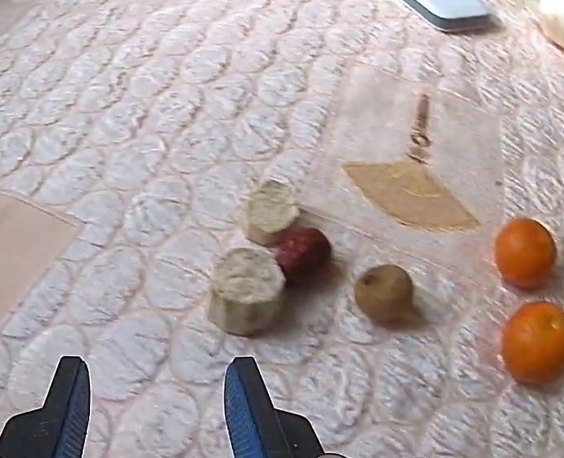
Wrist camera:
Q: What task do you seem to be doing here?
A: Picking up small food items
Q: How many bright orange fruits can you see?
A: There are two bright orange fruits.
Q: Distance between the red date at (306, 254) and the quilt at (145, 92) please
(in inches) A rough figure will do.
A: 6 inches
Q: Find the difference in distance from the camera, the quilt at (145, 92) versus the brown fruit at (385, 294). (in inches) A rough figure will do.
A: 4 inches
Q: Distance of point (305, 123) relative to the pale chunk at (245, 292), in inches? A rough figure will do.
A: 5 inches
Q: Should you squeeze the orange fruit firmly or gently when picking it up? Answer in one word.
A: Gently
